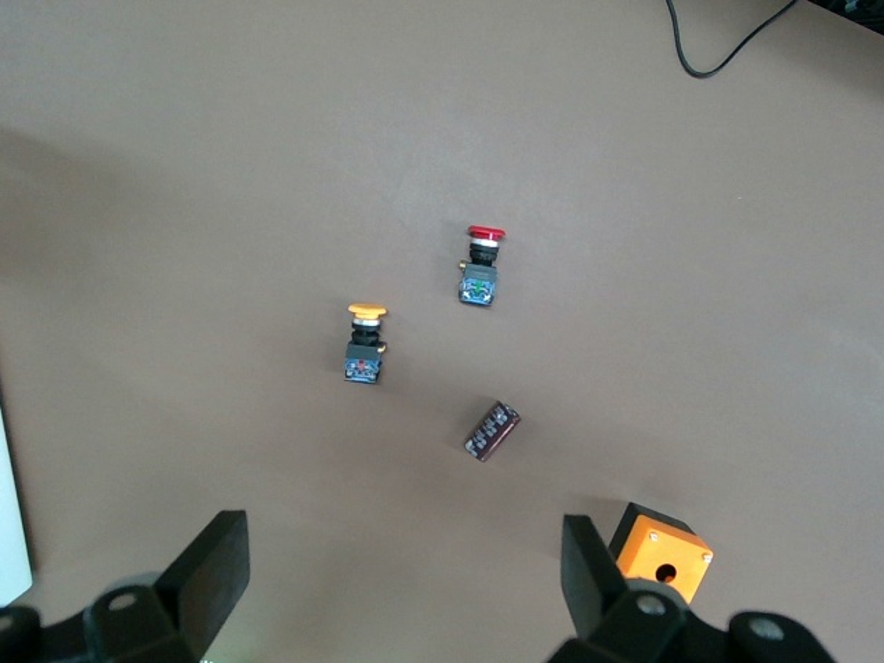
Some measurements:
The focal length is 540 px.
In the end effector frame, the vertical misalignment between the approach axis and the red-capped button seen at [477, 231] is 11.8 cm up.
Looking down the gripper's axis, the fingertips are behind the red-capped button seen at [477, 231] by 39.1 cm.
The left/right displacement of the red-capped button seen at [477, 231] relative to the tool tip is 4.6 cm right.
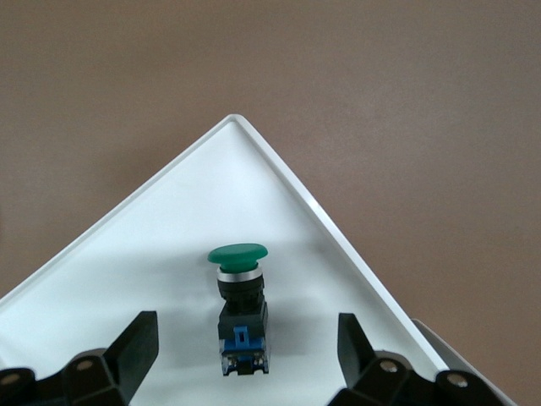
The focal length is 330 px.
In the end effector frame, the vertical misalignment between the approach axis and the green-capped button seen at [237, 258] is 1.9 cm up.
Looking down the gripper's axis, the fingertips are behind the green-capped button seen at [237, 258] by 5.0 cm.
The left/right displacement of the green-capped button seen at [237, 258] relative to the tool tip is 1.1 cm left.
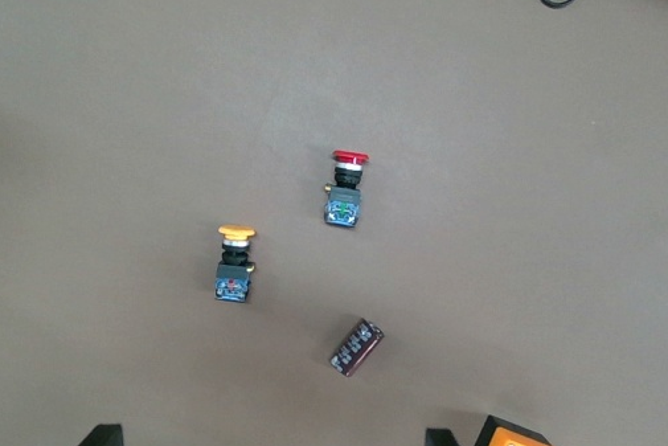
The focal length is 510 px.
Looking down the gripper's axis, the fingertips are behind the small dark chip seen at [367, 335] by 38.8 cm.
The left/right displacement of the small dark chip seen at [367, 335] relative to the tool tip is 7.3 cm right.
